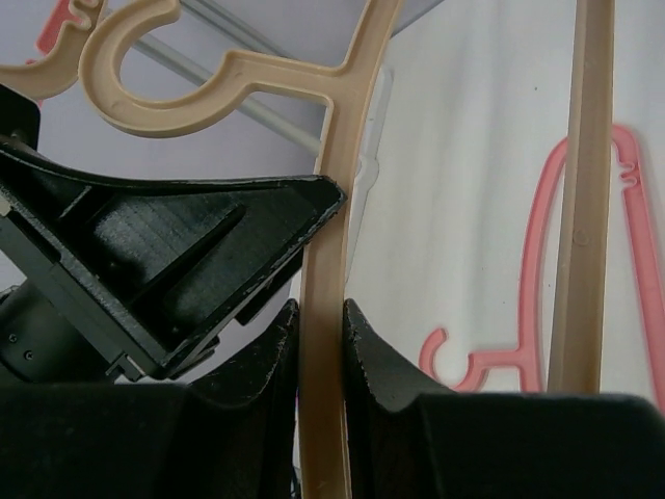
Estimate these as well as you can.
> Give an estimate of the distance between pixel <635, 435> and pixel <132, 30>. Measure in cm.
Around 22.0 cm, point to point.
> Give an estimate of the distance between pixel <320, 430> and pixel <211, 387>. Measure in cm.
Around 6.0 cm, point to point.
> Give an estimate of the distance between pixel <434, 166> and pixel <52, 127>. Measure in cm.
Around 55.4 cm, point to point.
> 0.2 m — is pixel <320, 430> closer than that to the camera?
Yes
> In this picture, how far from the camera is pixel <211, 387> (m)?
Roughly 0.072 m.
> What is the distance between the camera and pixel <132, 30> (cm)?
It's about 18.1 cm away.
